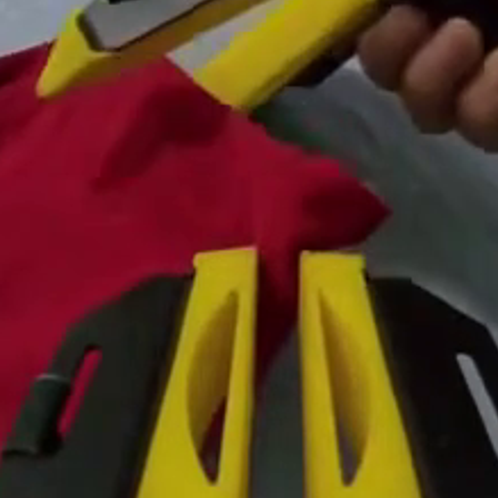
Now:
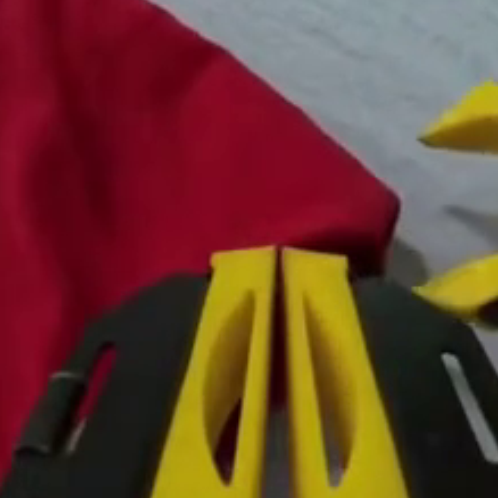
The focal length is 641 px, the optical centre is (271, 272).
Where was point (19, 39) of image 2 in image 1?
out of view
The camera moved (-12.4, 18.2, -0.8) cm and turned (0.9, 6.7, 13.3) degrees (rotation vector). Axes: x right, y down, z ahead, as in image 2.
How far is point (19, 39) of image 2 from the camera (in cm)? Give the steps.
Match in image 1: out of view, so can't triangulate
Depth ≈ 25.1 cm
